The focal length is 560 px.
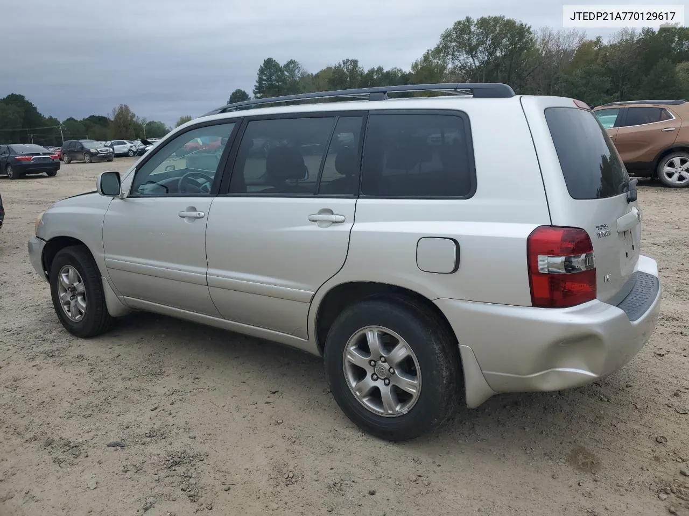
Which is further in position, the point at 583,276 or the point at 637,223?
the point at 637,223

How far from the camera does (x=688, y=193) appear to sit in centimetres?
1070

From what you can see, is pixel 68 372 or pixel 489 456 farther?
pixel 68 372

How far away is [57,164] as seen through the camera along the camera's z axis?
22.9m

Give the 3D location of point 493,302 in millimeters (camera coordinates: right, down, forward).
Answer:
(679, 205, 2537)

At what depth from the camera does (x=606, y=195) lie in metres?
2.71

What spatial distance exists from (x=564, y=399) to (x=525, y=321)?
122 cm

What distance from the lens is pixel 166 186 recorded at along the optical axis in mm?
4047

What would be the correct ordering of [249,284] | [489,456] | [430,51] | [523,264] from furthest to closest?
[430,51] → [249,284] → [489,456] → [523,264]

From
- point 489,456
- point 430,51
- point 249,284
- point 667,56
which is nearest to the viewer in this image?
point 489,456

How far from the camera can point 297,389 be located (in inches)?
144

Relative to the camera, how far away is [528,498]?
8.34ft

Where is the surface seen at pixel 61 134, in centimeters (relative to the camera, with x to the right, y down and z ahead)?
(-3588, -1571, 7044)

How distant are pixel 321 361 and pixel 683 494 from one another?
2.38 metres

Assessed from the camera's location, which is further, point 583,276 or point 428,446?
point 428,446

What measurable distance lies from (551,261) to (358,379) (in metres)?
1.24

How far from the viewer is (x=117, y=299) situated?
441cm

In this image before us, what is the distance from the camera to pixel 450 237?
261 cm

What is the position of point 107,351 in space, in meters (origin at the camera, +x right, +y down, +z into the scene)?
(-1.86, 0.74, 4.38)

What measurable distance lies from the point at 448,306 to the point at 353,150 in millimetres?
1048

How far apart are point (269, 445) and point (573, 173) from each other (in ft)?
6.85

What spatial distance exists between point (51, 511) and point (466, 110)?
2.74m

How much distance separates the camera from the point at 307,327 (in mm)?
3266
